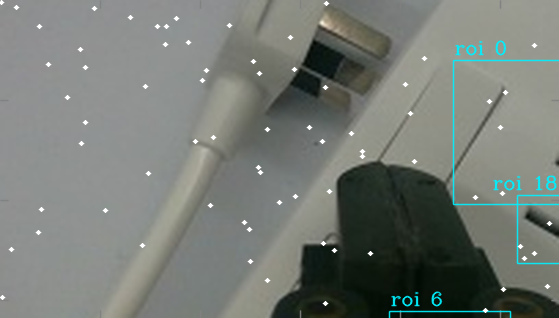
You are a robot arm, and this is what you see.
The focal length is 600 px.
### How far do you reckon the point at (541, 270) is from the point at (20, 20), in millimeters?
154 mm

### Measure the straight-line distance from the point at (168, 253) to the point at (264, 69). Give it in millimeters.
42 mm

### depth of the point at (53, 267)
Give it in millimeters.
149 mm

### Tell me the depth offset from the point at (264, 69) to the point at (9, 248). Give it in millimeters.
29 mm

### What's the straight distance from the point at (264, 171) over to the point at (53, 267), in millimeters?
56 mm

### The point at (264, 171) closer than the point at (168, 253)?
no

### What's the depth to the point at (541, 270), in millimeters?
103 mm

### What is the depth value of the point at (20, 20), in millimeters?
178 mm

